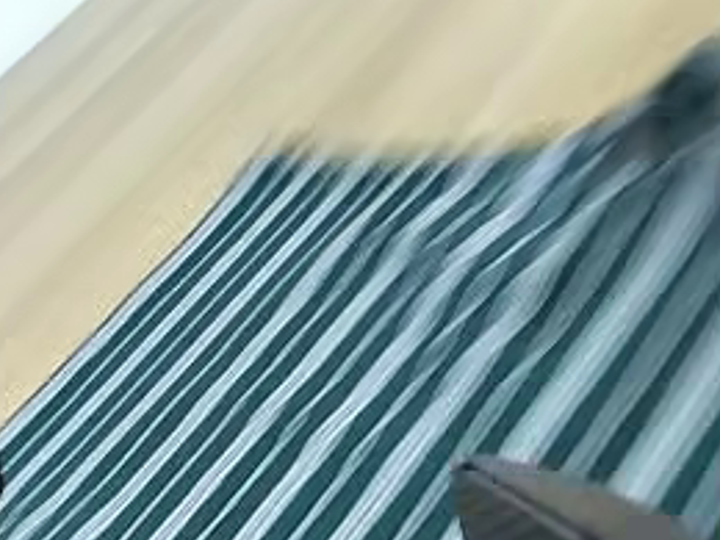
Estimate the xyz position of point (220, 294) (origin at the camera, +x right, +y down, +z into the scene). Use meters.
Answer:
(-0.064, 0.011, 0.385)

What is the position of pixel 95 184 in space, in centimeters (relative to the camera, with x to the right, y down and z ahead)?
(-17.4, -5.8, 54.7)

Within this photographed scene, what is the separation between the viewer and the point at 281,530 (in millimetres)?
264

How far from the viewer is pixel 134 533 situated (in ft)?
0.944

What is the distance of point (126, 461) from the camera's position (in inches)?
12.59

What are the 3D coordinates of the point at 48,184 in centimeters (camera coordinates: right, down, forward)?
(-22.2, -6.4, 58.6)

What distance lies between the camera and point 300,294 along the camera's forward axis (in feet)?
1.176

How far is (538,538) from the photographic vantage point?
0.079 meters

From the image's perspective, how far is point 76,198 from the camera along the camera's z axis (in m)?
0.545

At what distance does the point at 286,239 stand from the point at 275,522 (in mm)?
163

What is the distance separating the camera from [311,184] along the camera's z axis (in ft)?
1.407

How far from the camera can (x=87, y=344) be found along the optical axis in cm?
40.0

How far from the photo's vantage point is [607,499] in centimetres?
7.9

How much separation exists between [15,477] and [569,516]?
0.319 metres
